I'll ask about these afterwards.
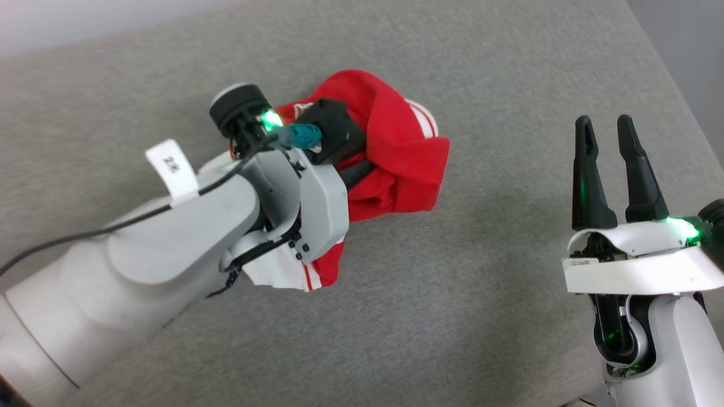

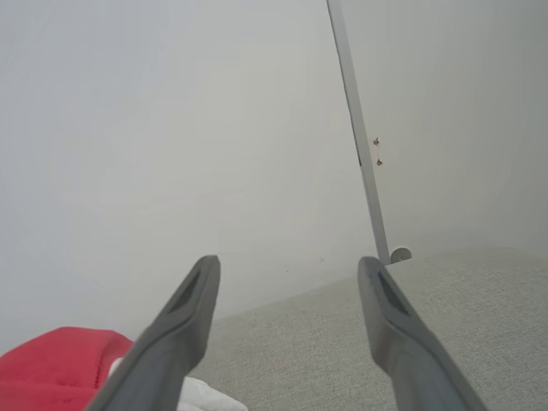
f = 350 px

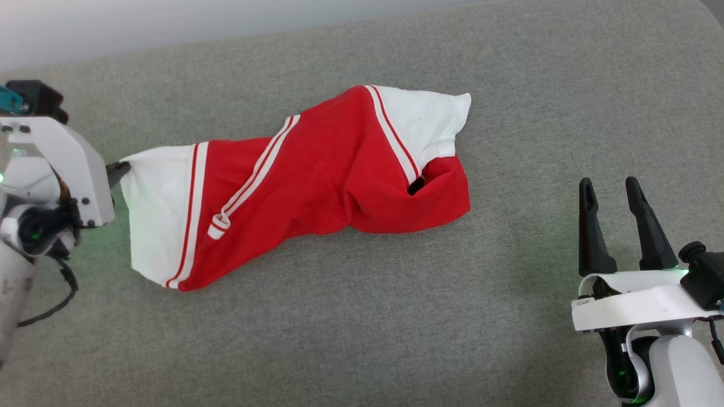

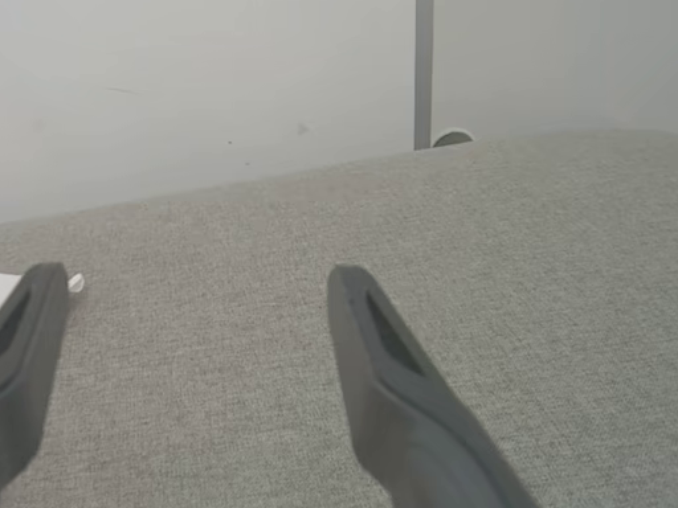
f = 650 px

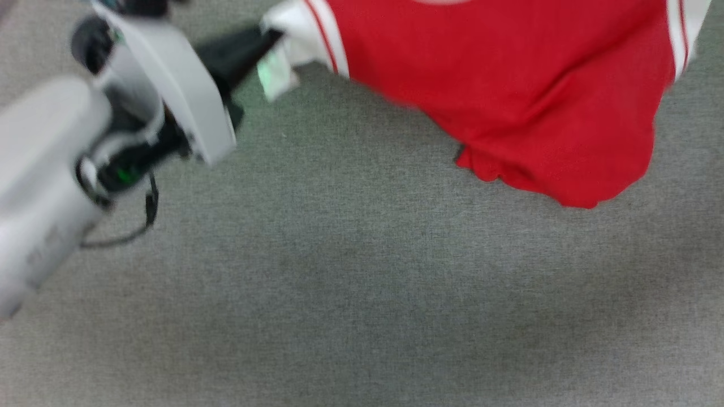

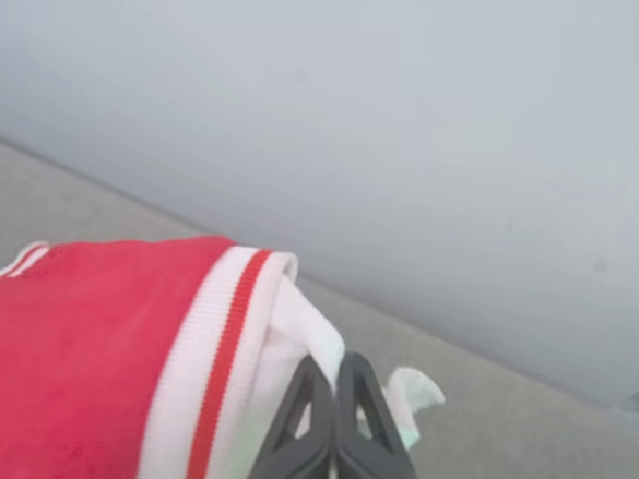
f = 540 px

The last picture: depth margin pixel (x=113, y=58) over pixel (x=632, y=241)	3.4 inches
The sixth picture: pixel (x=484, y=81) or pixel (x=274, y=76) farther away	pixel (x=274, y=76)
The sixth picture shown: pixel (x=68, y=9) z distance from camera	15.2 inches
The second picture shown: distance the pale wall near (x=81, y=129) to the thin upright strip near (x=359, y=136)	16.8 inches
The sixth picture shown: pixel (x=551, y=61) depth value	10.6 inches
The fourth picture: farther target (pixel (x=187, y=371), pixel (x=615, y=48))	pixel (x=615, y=48)
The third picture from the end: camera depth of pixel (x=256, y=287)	11.6 inches
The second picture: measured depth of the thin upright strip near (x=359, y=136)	23.1 inches
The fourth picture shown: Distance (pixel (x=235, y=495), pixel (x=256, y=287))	4.3 inches
